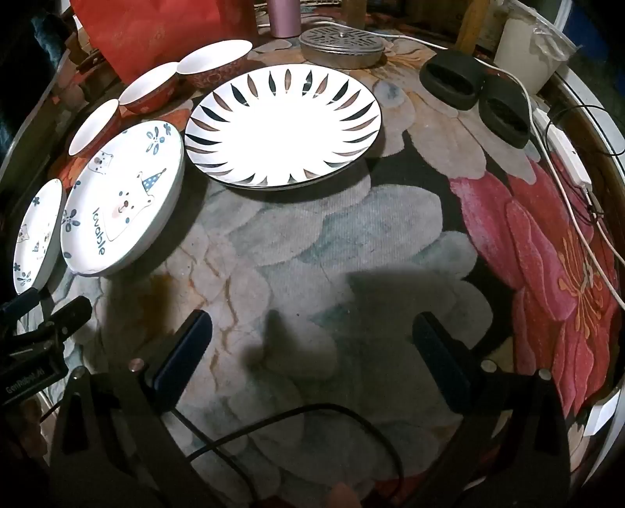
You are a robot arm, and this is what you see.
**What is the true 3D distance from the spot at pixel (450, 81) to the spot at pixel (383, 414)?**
426mm

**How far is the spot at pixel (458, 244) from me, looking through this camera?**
186mm

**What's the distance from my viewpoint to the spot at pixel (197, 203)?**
207mm

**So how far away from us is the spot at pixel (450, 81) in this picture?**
251mm

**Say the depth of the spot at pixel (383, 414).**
141mm

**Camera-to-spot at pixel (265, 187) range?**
173mm

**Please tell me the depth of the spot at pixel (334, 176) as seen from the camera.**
211mm

